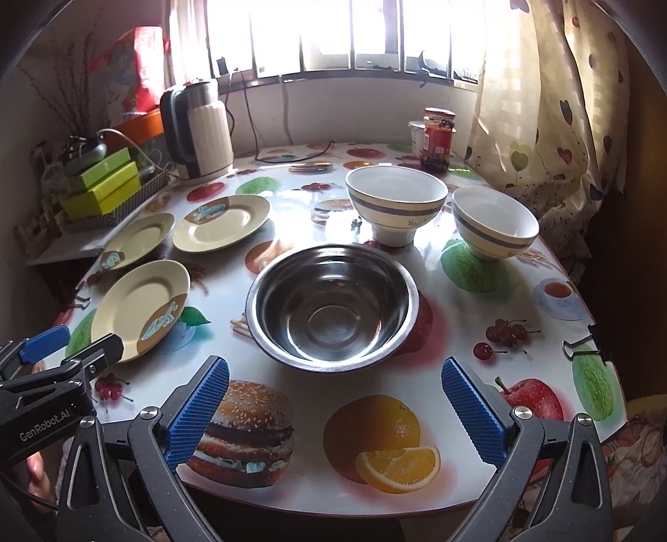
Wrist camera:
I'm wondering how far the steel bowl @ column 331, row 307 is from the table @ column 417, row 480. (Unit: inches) About 6.3 inches, straight-line.
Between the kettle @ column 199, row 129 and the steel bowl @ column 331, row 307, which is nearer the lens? The steel bowl is closer to the camera.
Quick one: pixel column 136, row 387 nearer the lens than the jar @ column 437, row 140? yes
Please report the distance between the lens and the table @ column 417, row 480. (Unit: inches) 4.8 inches.
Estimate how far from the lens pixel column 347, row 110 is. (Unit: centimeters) About 60.6 centimeters.
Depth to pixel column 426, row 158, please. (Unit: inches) Maybe 18.5 inches.
